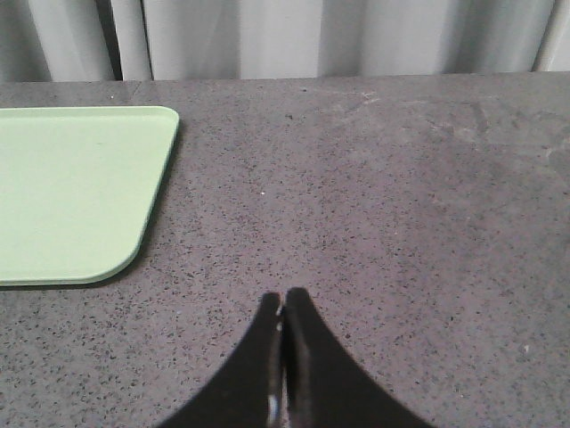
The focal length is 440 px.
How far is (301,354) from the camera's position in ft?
0.27

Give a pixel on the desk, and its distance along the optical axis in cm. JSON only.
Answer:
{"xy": [401, 224], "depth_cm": 37.4}

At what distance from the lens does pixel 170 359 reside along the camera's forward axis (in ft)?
0.92

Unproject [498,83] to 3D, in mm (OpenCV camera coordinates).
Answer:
(286, -159, 587)

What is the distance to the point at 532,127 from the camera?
49.4 cm

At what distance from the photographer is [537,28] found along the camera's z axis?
581mm

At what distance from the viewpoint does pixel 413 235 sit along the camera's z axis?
14.30 inches

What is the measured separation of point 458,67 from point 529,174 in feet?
0.86

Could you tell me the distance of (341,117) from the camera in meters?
0.52

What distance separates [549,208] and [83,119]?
0.49 meters

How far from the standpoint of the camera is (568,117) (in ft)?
1.68

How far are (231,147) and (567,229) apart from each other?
322 millimetres

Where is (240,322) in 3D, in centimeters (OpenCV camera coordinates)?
(-2.9, 8.1, 30.0)

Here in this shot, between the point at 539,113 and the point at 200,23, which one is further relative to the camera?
the point at 200,23

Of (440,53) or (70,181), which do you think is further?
(440,53)

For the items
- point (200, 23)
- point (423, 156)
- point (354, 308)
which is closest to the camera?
point (354, 308)

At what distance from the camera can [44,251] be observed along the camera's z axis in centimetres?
35.1

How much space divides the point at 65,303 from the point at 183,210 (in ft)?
0.40
